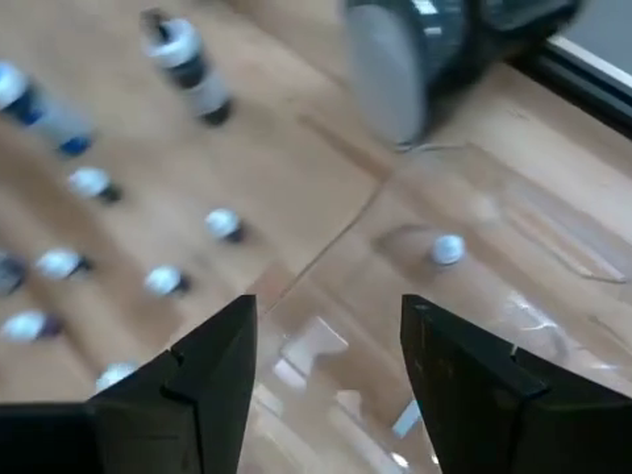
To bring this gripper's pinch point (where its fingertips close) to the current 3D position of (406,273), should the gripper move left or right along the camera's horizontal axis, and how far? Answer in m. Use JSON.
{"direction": "right", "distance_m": 0.061}

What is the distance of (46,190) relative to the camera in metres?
0.378

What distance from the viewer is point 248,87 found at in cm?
37.4

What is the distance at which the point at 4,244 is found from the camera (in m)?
0.371

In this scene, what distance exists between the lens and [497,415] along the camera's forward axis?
6.6 centimetres

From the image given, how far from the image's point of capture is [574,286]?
1.000ft

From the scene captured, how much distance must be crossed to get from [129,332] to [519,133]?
1.123ft

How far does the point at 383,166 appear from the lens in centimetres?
34.3

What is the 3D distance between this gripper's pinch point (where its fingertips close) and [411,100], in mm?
195

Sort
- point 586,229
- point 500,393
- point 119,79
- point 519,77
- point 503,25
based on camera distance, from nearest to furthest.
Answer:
1. point 500,393
2. point 503,25
3. point 586,229
4. point 519,77
5. point 119,79

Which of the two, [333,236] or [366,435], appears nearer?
[366,435]

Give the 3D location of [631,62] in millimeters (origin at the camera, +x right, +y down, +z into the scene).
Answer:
(230, -127, 323)

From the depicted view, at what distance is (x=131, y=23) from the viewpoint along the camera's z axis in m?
0.410

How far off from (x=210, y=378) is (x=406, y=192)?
290 millimetres

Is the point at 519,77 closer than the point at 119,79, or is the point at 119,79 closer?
the point at 519,77

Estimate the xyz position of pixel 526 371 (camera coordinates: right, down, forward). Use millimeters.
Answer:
(32, 21, 67)

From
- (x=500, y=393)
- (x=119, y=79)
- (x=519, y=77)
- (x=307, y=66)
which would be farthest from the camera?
(x=119, y=79)

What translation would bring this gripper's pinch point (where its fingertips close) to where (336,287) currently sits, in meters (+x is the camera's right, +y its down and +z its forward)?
(0.010, 0.019, 0.216)

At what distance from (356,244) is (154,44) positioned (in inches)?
7.89

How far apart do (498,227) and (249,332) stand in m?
0.275

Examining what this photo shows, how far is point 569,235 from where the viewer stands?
31.4cm

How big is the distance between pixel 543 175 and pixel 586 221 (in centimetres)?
4.4

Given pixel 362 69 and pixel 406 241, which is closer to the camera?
pixel 362 69

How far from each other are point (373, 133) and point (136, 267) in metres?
0.224

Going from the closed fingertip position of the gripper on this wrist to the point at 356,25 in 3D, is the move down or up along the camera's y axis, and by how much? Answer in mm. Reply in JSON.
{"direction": "up", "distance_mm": 157}

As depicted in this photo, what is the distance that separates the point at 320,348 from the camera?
31.7cm

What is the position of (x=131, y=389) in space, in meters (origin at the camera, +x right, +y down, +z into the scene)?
(-0.027, 0.022, 0.060)
